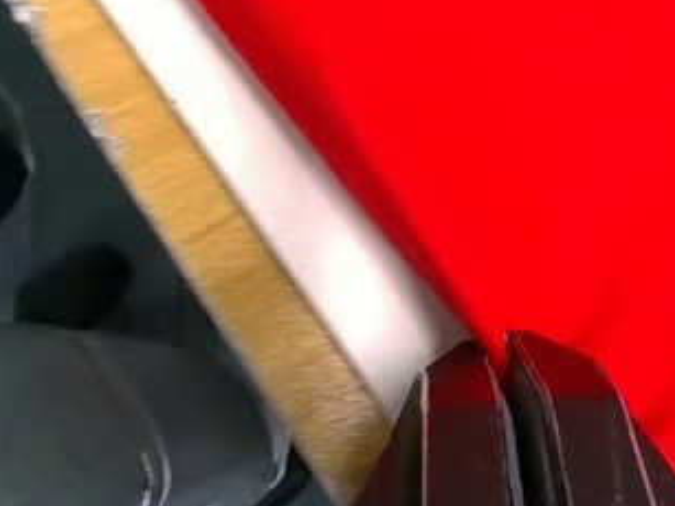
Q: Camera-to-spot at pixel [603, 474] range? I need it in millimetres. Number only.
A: 66
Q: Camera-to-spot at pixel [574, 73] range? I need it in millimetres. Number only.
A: 109
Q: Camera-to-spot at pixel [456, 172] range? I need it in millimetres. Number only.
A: 106
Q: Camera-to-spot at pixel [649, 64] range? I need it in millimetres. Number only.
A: 110
